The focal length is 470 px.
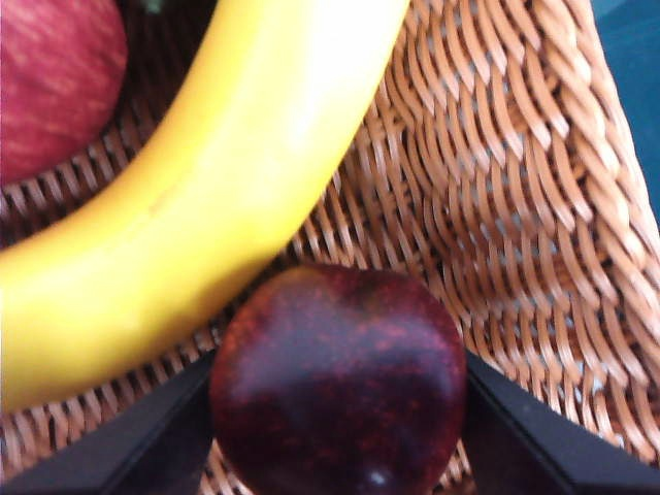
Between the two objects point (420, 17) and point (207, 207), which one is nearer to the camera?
point (207, 207)

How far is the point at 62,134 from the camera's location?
105 mm

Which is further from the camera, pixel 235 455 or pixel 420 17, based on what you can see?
pixel 420 17

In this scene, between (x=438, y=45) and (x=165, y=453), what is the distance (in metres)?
0.118

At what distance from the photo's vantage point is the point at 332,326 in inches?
3.67

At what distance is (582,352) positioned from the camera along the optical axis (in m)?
0.118

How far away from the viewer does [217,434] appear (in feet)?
0.313

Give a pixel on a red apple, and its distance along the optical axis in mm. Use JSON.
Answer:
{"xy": [52, 83], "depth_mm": 95}

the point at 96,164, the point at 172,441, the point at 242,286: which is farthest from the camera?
the point at 96,164

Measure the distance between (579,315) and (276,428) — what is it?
0.077m

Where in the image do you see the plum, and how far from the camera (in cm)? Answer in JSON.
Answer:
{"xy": [338, 375], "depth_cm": 8.9}

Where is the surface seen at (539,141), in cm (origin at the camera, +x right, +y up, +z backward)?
(4.8, 2.5, -11.1)

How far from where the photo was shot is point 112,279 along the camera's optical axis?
10.2cm

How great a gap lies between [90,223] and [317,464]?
0.233 ft

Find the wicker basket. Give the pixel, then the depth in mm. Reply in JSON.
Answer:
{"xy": [516, 206], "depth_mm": 123}

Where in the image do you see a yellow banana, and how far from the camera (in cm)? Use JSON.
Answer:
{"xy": [206, 185], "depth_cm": 10.4}

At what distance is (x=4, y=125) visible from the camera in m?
0.092

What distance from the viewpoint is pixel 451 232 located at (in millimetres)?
145

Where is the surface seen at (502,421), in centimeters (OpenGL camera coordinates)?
(3.1, -3.3, -8.9)

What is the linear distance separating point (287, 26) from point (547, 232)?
77mm

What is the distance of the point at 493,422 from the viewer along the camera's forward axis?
0.093m
